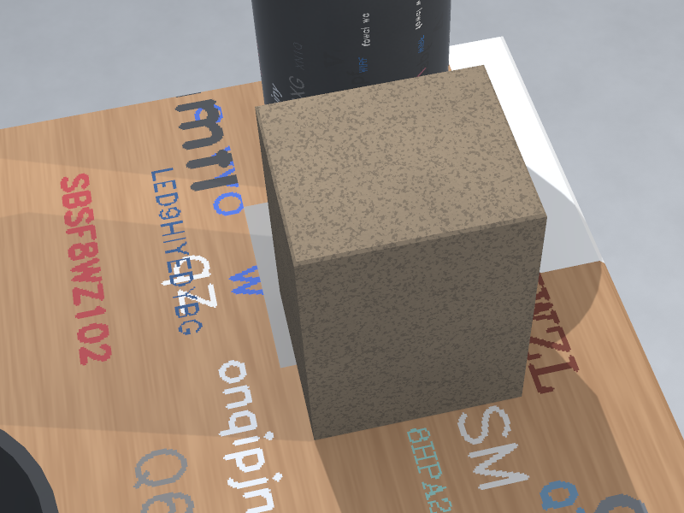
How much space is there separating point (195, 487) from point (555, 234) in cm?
15.1

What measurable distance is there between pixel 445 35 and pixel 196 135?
10.7 cm

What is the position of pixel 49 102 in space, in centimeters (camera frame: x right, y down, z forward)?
(-35.5, -18.7, 150.7)

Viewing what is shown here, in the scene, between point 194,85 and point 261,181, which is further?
point 194,85

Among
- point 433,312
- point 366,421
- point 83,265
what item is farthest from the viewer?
point 83,265

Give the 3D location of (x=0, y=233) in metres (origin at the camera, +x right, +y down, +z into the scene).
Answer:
(-0.121, -0.008, 0.439)

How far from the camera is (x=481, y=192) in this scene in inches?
12.76

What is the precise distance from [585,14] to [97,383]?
1273mm

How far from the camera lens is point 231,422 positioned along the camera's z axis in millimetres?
389

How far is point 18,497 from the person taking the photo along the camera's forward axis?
0.884ft

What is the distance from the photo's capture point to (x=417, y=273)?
32.6cm

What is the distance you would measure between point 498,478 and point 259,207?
5.23 inches

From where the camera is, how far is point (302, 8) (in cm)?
37.8

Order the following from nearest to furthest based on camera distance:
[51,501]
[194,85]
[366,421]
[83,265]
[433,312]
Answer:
[51,501]
[433,312]
[366,421]
[83,265]
[194,85]

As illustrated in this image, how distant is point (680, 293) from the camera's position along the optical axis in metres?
1.30

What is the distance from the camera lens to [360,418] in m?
0.38

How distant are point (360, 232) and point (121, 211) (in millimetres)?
151

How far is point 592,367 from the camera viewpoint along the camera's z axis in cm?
39.6

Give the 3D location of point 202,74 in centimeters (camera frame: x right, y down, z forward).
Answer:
(-17.1, -22.3, 152.5)

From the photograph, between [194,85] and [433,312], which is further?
[194,85]

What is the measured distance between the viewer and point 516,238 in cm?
32.4

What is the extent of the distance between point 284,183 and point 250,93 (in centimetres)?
15.6
